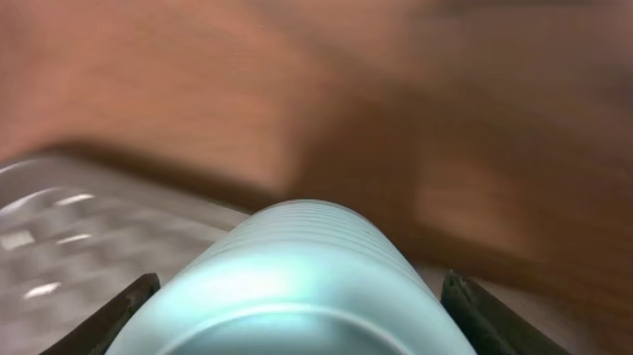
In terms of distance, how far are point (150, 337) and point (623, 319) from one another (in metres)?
0.20

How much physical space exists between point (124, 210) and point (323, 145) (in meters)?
0.10

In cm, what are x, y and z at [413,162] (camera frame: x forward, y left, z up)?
(18.3, -4.4, 0.7)

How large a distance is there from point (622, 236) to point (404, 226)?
0.320 feet

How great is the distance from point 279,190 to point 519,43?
134mm

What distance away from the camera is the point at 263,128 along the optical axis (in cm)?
18.4

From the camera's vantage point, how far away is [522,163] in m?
0.18

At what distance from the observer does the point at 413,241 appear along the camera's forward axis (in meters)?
0.18

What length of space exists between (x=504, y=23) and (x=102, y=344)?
204 millimetres

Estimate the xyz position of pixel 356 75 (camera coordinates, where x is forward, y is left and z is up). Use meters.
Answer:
(0.186, -0.019, 0.048)

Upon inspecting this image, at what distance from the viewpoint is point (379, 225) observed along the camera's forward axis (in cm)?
18.0

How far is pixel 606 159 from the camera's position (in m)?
0.18

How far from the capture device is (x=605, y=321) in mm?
176

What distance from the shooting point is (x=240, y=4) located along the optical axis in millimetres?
190

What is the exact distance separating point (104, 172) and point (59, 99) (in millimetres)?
45

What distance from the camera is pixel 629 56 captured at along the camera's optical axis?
187 millimetres

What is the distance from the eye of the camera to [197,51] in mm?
187

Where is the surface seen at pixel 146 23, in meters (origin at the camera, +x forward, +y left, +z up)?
(0.189, 0.084, 0.076)
